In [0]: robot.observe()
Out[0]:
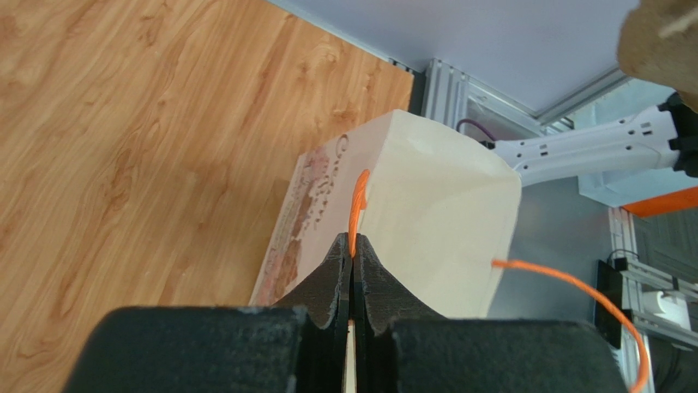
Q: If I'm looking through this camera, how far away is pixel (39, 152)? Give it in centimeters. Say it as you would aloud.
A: forty-one centimetres
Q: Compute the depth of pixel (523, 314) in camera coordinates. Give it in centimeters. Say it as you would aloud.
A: sixty-two centimetres
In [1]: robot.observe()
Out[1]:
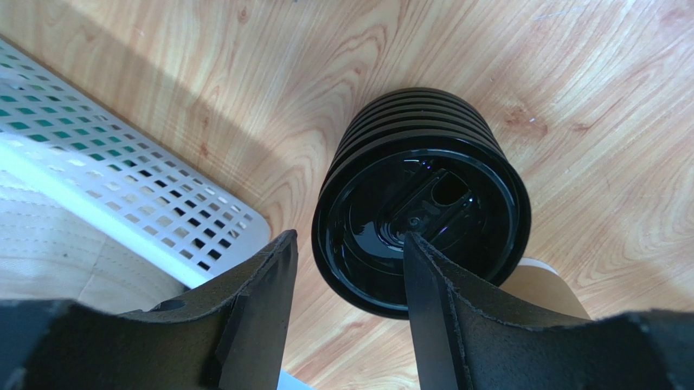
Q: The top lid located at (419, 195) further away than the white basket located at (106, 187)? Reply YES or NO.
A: NO
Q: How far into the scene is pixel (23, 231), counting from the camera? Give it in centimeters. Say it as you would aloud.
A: sixteen centimetres
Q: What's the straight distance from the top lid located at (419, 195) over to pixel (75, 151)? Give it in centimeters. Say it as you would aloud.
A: eighteen centimetres
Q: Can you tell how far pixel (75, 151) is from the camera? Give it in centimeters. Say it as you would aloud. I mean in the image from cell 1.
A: eighteen centimetres
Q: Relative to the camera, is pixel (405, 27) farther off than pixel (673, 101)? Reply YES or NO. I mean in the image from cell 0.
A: YES
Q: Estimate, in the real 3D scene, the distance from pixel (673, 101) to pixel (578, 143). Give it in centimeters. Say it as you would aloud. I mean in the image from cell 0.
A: nine centimetres
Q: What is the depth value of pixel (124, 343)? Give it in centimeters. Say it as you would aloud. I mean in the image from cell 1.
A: four centimetres
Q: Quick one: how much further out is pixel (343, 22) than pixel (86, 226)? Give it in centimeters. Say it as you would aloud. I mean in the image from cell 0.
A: twenty-five centimetres
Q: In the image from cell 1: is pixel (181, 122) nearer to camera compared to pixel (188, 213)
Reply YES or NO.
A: NO
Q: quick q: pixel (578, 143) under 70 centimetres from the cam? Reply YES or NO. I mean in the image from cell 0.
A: YES
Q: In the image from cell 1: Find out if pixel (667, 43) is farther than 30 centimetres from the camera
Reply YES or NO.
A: NO
